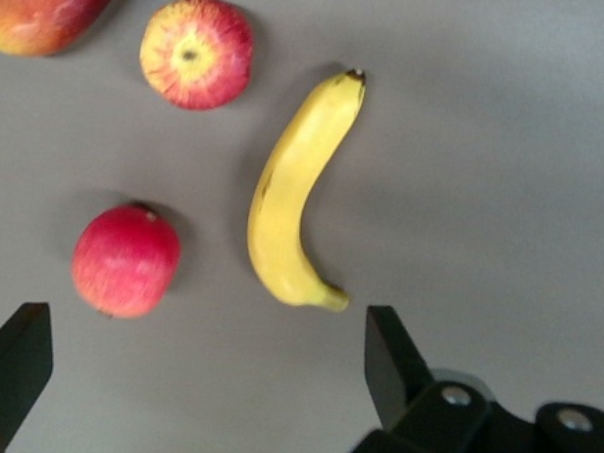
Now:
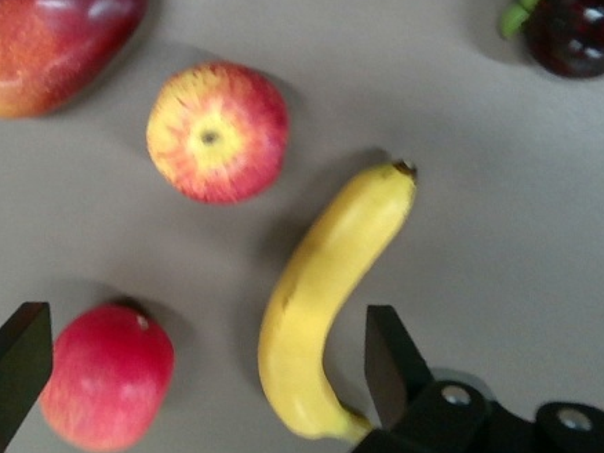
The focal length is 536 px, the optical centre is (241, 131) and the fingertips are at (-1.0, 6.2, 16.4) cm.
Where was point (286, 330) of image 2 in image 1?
[266, 215]
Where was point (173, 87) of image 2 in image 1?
[157, 17]
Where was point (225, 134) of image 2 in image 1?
[200, 51]
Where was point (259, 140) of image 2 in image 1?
[228, 54]
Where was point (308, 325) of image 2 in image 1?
[285, 208]
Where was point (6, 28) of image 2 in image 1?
out of view
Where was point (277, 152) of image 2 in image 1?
[244, 63]
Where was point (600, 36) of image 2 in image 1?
out of view
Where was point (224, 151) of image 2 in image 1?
[201, 65]
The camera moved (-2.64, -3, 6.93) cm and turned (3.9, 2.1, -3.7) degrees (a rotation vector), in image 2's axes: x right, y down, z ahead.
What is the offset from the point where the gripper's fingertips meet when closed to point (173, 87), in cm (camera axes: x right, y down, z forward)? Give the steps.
In image 1: (157, 17)
Lens distortion: small
Without the rotation = (157, 17) rotated by (-3.9, -2.1, 3.7) degrees = (144, 48)
Parallax in y = 48 - 87 = -39 px
Pixels from centre = 48 - 131 = -83 px
Depth = (focal length × move down - pixels from centre × move ahead) / parallax = (536 × (-3) - (-83) × 6.93) / (-39) = (-1608 - (-575.19)) / (-39) = -1032.81 / (-39) = 26.5 cm
Right of the camera = (x - centre x) × depth / focal length = (173 - 241) × 26.5 / 536 = -3.4 cm
Down from the camera = (y - centre y) × depth / focal length = (87 - 131) × 26.5 / 536 = -2.2 cm
From the fingertips = (right, down, depth) - fingertips = (-3.4, -2.2, 26.5) - (-1.0, 6.2, 16.4) = (-2.4, -8.4, 10.1) cm
Is that point where the fingertips would close? no
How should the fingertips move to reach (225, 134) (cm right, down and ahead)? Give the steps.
In image 1: (200, 51)
Lens distortion: small
Without the rotation = (200, 51) rotated by (-3.9, -2.1, 3.7) degrees = (185, 85)
Parallax in y = 85 - 134 = -49 px
Pixels from centre = 85 - 131 = -46 px
Depth = (focal length × move down - pixels from centre × move ahead) / parallax = (536 × (-3) - (-46) × 6.93) / (-49) = (-1608 - (-318.78)) / (-49) = -1289.22 / (-49) = 26.3 cm
Right of the camera = (x - centre x) × depth / focal length = (225 - 241) × 26.3 / 536 = -0.8 cm
Down from the camera = (y - centre y) × depth / focal length = (134 - 131) × 26.3 / 536 = 0.1 cm
From the fingertips = (right, down, depth) - fingertips = (-0.8, 0.1, 26.3) - (-1.0, 6.2, 16.4) = (0.2, -6.1, 9.9) cm
Is that point where the fingertips would close? no
